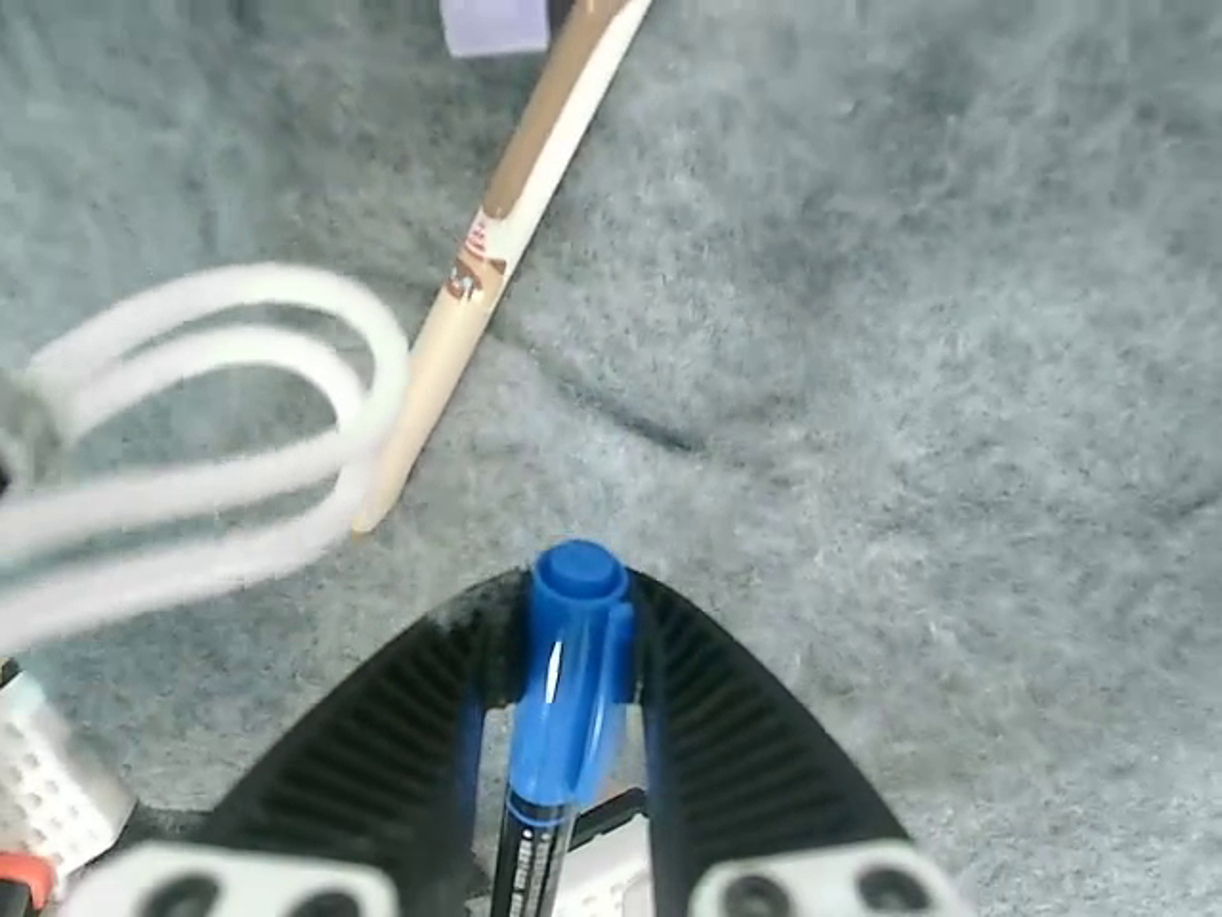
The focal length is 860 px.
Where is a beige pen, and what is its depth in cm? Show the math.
Position in the image: (554, 96)
Opposite edges: (463, 246), (513, 271)
Span in pixels = √((513 − 463)² + (271 − 246)²) = 56 px
Real span ≈ 1.0 cm
Depth = focal length × real span / span in pixels = 860 × 1.0 / 56 = 15.4 cm
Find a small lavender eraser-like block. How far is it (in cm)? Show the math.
Position in the image: (482, 27)
Opposite edges: (443, 28), (548, 28)
Span in pixels = 548 − 443 = 105 px
Real span ≈ 1.7 cm
Depth = focal length × real span / span in pixels = 860 × 1.7 / 105 = 13.9 cm
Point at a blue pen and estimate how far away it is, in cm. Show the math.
Position in the image: (569, 715)
Opposite edges: (514, 725), (621, 738)
Span in pixels = √((621 − 514)² + (738 − 725)²) = 108 px
Real span ≈ 1.6 cm
Depth = focal length × real span / span in pixels = 860 × 1.6 / 108 = 12.7 cm
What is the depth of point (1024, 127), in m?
0.166
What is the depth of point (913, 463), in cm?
20.0
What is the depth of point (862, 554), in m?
0.211
